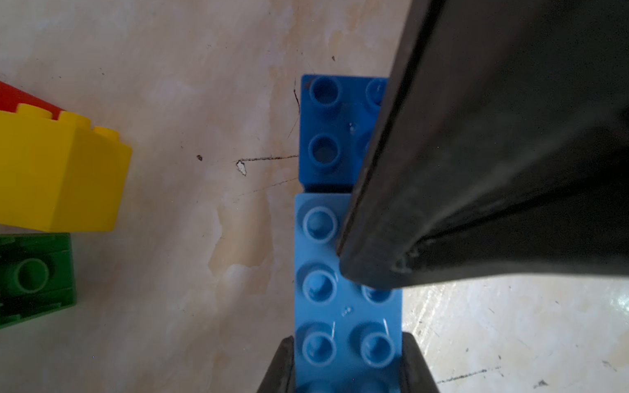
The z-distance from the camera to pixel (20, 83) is 0.147 meters.
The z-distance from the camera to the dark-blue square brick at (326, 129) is 0.080 meters.
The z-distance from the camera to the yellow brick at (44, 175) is 0.111 meters.
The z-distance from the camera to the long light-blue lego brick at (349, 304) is 0.077 meters.
